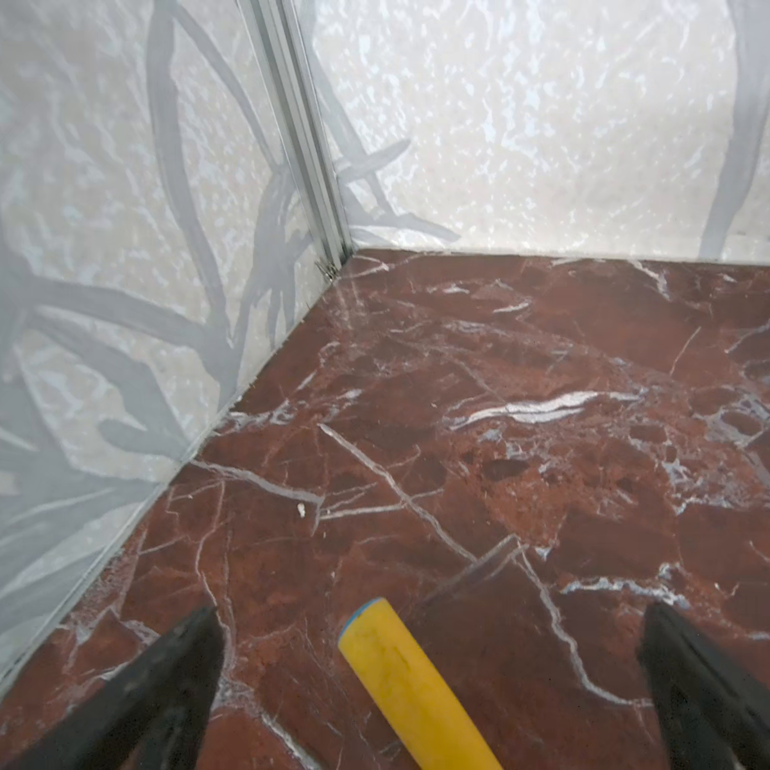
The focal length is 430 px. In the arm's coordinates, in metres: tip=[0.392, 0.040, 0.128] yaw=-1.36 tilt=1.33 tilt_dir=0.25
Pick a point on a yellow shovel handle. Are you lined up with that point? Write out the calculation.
Yellow shovel handle: at (411, 687)
Spot straight below the gripper: (464, 743)
Error right in the image ≈ -0.018 m
Error up in the image ≈ 0.015 m
Image right, in the arm's axes = (cos(yaw), sin(yaw)) = (cos(-1.36), sin(-1.36)) = (0.209, -0.978)
Image up, in the arm's axes = (-sin(yaw), cos(yaw)) = (0.978, 0.209)
Move = error right × image right + error up × image up = -0.018 × (0.209, -0.978) + 0.015 × (0.978, 0.209) = (0.011, 0.021) m
Goal = tip + move = (0.392, 0.040) + (0.011, 0.021) = (0.403, 0.061) m
Distance to move = √(0.011² + 0.021²) = 0.024 m
Lined up (within 0.02 m)? 0.024 ≥ 0.02, so no
